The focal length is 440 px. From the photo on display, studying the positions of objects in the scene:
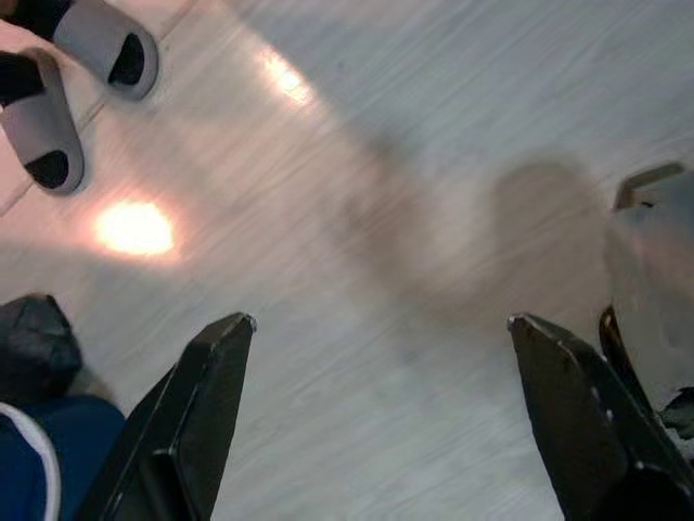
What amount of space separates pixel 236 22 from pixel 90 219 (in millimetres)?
399

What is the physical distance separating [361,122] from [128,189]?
40.0 cm

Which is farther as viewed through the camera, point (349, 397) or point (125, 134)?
point (125, 134)

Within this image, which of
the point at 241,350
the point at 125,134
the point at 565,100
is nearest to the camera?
the point at 241,350

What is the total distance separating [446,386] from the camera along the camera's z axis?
0.511m

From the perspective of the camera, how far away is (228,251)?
0.635 metres

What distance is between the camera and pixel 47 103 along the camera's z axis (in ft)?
2.255

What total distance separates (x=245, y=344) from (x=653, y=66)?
1.767 feet

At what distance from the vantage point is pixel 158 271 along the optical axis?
67.6 centimetres

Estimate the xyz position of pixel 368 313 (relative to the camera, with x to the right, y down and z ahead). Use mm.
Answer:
(20, 65, 554)

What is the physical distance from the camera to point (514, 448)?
0.480 metres

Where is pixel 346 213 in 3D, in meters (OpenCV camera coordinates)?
(-0.007, -0.061, 0.576)

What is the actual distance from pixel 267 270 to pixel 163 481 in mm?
551

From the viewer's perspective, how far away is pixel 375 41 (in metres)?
0.579

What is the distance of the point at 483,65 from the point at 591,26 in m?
0.117

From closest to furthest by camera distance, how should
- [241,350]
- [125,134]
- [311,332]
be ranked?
[241,350]
[311,332]
[125,134]

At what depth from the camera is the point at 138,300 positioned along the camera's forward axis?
0.693 meters

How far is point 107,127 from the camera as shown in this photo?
727 millimetres

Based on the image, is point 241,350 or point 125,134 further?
point 125,134

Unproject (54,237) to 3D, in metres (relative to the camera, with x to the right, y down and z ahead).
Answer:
(-0.518, -0.041, 0.771)

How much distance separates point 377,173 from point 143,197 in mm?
386

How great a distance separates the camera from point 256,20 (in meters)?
0.645

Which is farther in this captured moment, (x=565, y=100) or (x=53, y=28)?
(x=53, y=28)
